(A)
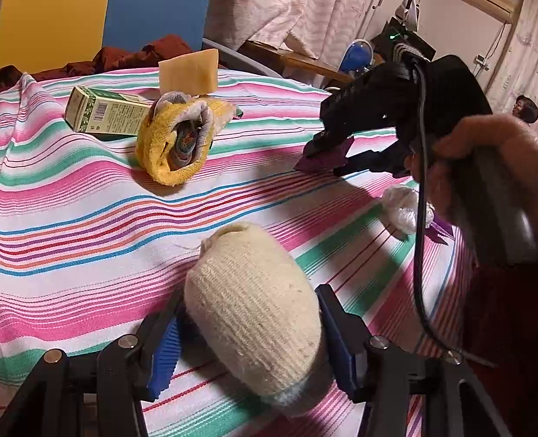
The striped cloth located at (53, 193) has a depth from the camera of 0.130 m.
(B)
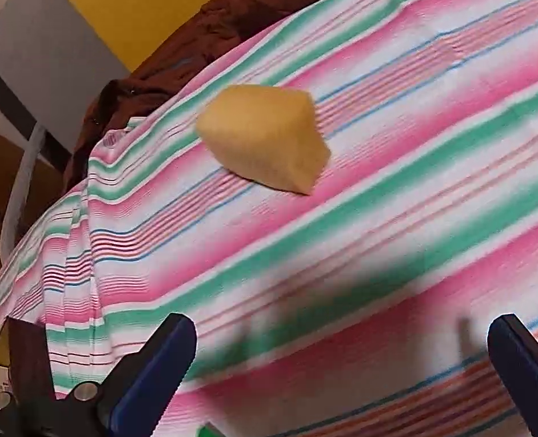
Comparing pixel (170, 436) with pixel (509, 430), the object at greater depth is pixel (170, 436).
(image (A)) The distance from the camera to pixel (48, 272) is 0.097 m.
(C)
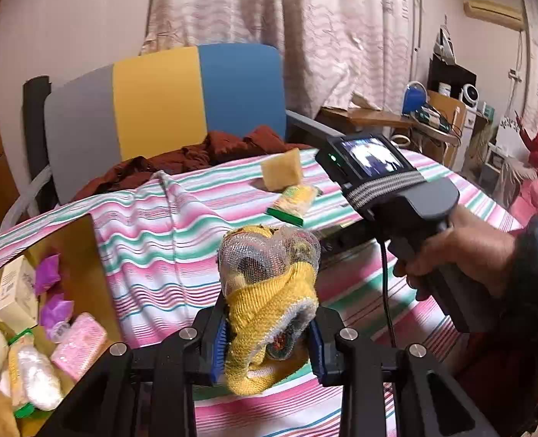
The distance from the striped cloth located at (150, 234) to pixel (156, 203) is 0.089 m.
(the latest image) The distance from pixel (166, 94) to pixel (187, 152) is 0.284 m.
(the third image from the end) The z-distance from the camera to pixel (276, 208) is 0.206 m.
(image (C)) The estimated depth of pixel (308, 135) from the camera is 1.026 m.
